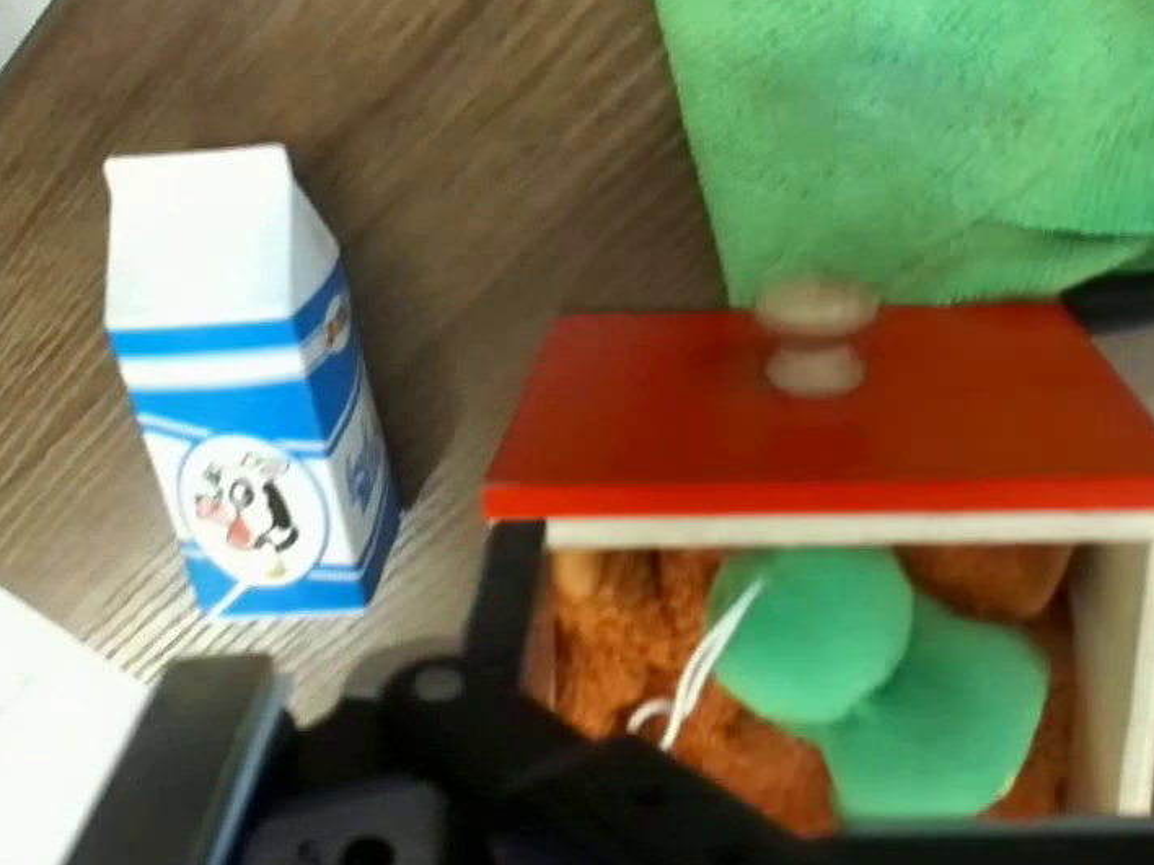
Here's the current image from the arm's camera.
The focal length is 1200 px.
<question>Is the milk carton at 261,399 narrow enough for the robot's fingers, which open to 10 cm?
1. Yes
2. No</question>
<answer>1</answer>
<question>Pretend the robot grabs the milk carton at 261,399 and brings it to the green stuffed animal. Does the gripper carry it left or right in the frame?
1. left
2. right</question>
<answer>2</answer>
<question>To get to the milk carton at 261,399, must the pulled-out drawer at 1004,399 move right or left in the picture?
1. right
2. left</question>
<answer>2</answer>
<question>For moving the pulled-out drawer at 1004,399 to the green stuffed animal, state the direction in the image: up or down.
1. down
2. up</question>
<answer>1</answer>
<question>Which direction on screen, down or up, brings the green stuffed animal to the milk carton at 261,399?
1. down
2. up</question>
<answer>2</answer>
